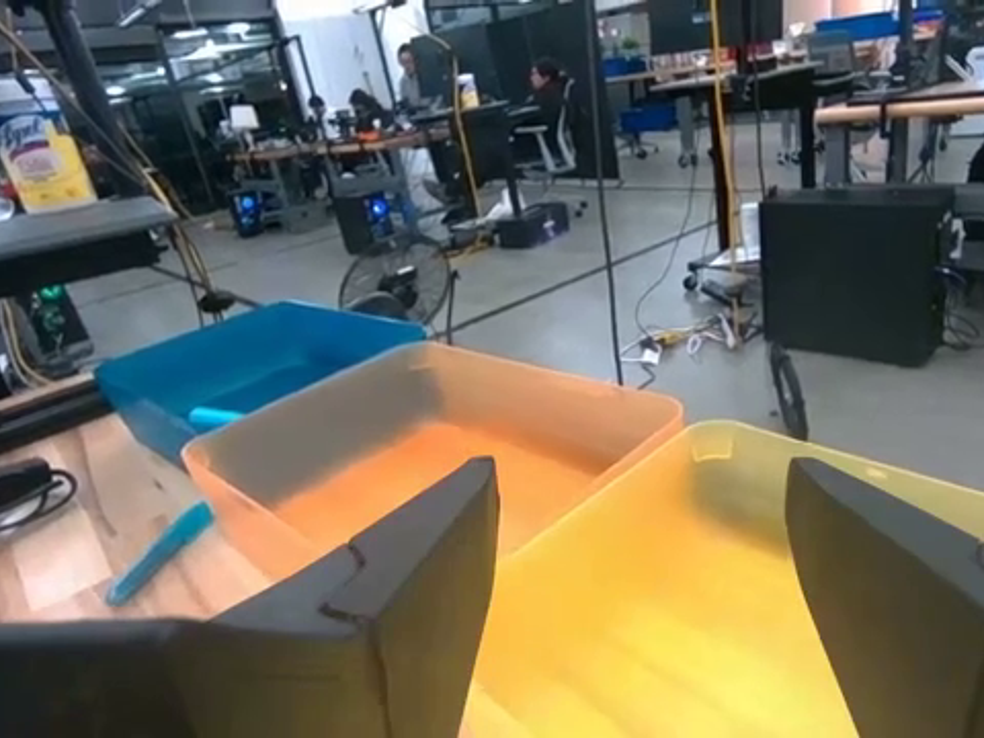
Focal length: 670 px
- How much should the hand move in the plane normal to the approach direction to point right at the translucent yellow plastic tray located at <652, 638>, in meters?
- The offset is 0.021 m to the right and 0.161 m down.
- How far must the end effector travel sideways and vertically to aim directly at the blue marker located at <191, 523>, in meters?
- 0.269 m to the left and 0.190 m down, roughly.
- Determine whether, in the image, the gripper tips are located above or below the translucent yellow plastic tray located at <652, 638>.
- The gripper tips appear above the translucent yellow plastic tray located at <652, 638> in the image.
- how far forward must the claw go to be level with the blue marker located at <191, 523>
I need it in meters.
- About 0.276 m, forward only.
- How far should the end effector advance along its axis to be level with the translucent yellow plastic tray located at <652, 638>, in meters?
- Around 0.142 m to go.
